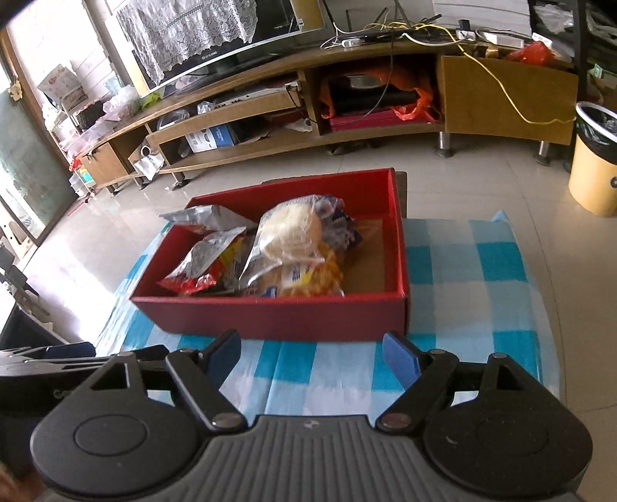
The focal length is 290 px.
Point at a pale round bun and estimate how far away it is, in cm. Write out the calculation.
Position in the image: (290, 234)
Opposite edges: (258, 232), (321, 232)
Size in pixels = 321 − 258 = 63 px
Real size ≈ 5.6 cm
Depth = focal length × real size / size in pixels = 290 × 5.6 / 63 = 25.8 cm
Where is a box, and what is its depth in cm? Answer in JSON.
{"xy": [215, 136], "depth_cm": 99.2}
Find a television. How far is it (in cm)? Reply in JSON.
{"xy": [279, 26], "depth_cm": 71.3}
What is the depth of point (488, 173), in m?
0.73
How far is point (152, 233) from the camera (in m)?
1.03
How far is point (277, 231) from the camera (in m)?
0.24
